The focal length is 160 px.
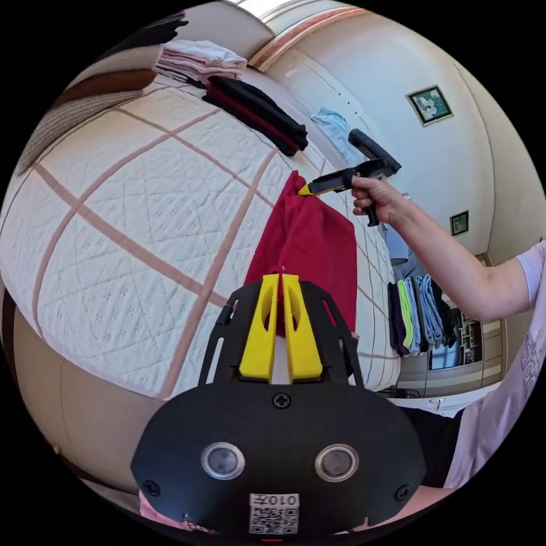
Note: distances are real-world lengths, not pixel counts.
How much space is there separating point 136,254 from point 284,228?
234mm

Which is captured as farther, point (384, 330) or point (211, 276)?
point (384, 330)

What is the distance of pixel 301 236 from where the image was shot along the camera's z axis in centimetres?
29.3

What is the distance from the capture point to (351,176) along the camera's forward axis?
0.773 feet

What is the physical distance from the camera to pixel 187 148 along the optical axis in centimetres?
19.8

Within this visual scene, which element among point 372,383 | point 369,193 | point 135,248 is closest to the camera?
point 135,248

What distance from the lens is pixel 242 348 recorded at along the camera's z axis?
0.232ft

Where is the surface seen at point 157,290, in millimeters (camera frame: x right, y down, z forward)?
(-126, 14, 142)

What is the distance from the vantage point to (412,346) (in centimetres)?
57.8

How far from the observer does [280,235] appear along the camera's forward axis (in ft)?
0.89

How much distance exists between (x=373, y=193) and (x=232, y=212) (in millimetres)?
247

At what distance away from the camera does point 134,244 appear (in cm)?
13.0

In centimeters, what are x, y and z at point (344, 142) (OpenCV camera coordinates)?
(68.7, -133.8, 114.2)

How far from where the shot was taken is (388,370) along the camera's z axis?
0.59 m

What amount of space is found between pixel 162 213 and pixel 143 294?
10.0 cm

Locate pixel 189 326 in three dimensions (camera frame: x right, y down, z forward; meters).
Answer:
(-0.096, 0.054, 0.157)

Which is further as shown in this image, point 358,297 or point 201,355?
point 358,297

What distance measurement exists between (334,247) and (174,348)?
1.260 ft

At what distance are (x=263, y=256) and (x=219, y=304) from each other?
3.83 inches

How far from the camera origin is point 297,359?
66 millimetres

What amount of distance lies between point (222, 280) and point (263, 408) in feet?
0.55

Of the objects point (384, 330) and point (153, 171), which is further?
point (384, 330)

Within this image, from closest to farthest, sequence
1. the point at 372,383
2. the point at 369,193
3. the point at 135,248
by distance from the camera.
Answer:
the point at 135,248 < the point at 369,193 < the point at 372,383
